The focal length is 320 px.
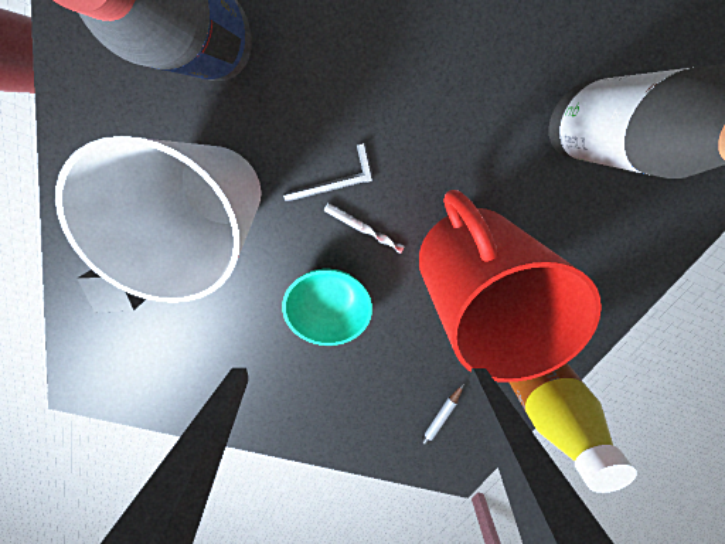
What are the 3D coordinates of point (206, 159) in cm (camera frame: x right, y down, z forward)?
(-8.5, -6.1, 17.2)

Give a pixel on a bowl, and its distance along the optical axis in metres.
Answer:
(327, 308), 0.310 metres

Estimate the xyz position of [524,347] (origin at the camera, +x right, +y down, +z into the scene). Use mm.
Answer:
(121, 56, 236)

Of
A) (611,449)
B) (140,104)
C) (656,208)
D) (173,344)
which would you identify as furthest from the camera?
(173,344)

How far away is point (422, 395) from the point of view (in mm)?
376

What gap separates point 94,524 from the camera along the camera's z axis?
1.687 metres

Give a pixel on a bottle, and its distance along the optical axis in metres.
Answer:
[172,33], 0.139 metres

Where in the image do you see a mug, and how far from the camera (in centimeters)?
[513,308], 27.0 centimeters

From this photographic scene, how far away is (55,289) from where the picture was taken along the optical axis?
11.68 inches

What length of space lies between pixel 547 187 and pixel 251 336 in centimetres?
31.0

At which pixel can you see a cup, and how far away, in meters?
[157, 214], 0.227 meters

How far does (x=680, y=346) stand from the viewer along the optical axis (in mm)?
1241

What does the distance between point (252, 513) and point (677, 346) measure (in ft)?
6.956

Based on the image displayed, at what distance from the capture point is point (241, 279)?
0.977 ft

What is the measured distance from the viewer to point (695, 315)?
1174mm

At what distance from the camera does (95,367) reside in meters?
0.341

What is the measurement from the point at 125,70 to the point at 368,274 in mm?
236

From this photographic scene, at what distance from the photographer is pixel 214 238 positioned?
24.7 centimetres

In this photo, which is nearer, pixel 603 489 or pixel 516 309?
pixel 603 489

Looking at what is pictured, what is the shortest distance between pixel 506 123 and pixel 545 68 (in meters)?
0.042

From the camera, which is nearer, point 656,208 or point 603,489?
point 603,489

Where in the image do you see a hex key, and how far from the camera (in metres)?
(337, 182), 0.254 metres
